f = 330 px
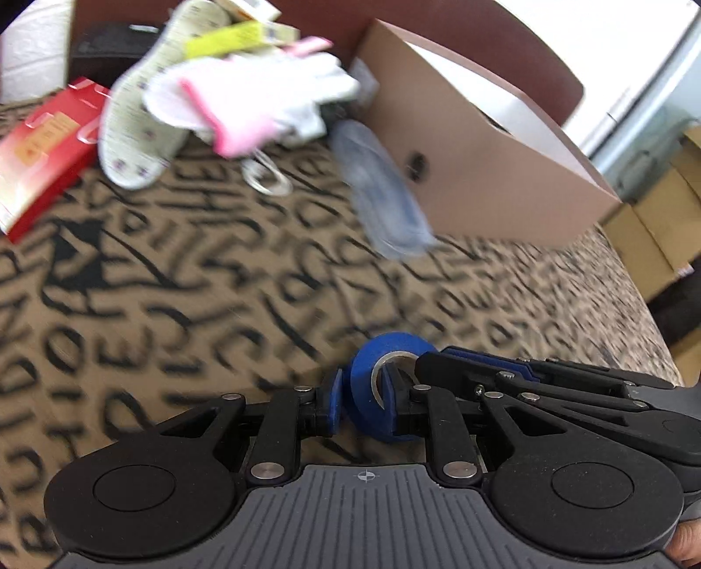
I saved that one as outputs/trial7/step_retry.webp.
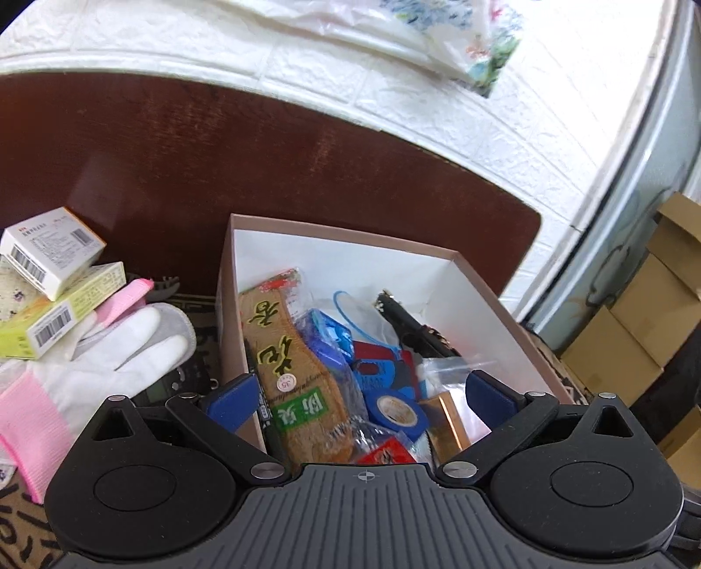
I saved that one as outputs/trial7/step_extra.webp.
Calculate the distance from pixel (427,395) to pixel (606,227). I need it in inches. 28.1 inches
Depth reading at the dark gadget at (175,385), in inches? 9.0 inches
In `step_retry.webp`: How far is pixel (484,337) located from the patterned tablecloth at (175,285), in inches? 8.4 inches
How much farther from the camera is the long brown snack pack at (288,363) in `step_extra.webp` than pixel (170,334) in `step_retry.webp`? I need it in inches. 4.4 inches
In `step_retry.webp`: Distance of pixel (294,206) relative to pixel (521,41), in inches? 18.6 inches
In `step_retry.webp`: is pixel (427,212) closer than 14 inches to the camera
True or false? true
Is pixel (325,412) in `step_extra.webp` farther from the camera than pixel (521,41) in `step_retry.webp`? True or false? false
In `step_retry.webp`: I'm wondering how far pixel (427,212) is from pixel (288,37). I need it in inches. 8.4 inches
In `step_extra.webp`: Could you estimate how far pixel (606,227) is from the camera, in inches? 25.7 inches
